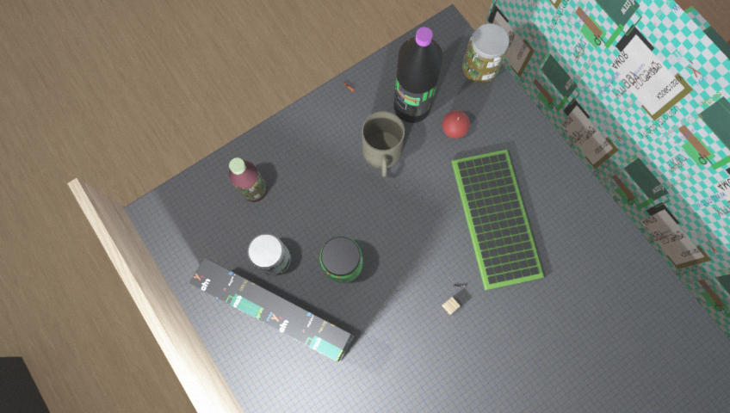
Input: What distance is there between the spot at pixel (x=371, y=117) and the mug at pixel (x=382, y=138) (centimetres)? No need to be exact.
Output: 11 centimetres.
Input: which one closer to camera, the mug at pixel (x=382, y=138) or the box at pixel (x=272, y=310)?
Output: The box.
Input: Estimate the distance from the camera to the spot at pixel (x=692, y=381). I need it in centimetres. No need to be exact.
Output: 117 centimetres.
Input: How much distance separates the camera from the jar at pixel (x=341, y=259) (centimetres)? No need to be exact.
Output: 114 centimetres.
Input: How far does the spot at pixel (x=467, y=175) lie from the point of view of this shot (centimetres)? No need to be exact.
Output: 127 centimetres.
